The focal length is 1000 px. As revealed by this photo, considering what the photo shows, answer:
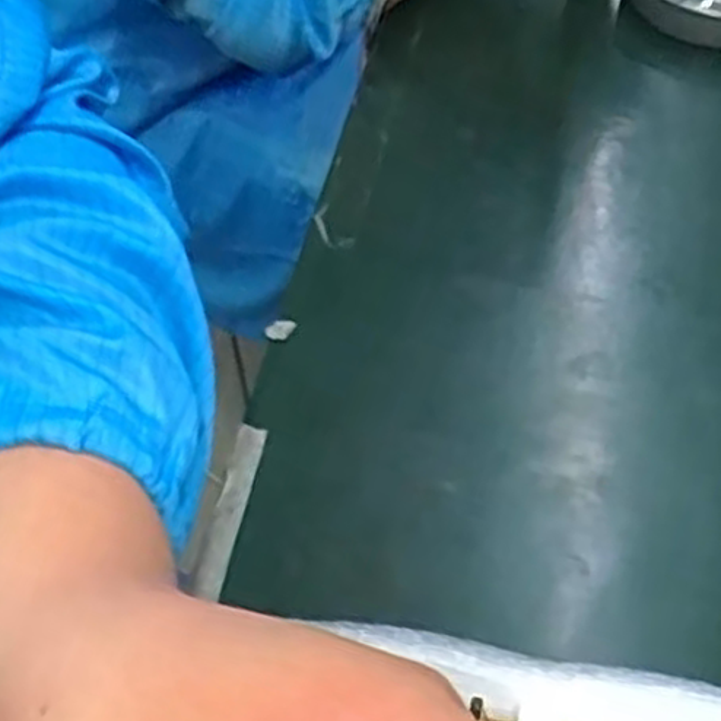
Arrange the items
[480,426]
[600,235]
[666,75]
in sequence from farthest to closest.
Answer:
[666,75], [600,235], [480,426]

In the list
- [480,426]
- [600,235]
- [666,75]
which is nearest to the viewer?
[480,426]

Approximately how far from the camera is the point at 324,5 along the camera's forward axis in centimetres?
55.8

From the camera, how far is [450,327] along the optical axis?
459mm

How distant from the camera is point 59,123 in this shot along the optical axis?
34.2 centimetres

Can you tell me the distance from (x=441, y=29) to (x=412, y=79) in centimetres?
5.0

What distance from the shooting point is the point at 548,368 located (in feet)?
1.447

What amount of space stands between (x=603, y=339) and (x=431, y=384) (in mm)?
82

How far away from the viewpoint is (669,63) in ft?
1.899

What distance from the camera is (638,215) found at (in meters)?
0.500

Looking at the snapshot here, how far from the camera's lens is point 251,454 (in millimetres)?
421

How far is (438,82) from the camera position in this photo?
57.7cm

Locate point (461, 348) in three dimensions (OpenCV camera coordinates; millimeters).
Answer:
(47, -5, 453)

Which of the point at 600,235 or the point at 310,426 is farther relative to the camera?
the point at 600,235

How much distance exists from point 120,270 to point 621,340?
0.237 m

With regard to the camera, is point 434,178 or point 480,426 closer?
point 480,426

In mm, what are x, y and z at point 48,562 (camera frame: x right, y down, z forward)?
(-64, 42, 210)

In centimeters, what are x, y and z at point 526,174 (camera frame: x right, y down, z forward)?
(8.7, -9.6, 51.7)

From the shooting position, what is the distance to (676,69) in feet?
1.890

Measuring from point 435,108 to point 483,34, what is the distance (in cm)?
8.0

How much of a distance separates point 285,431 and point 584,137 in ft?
0.797

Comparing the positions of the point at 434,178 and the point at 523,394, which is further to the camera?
the point at 434,178

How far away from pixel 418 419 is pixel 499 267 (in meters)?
0.097
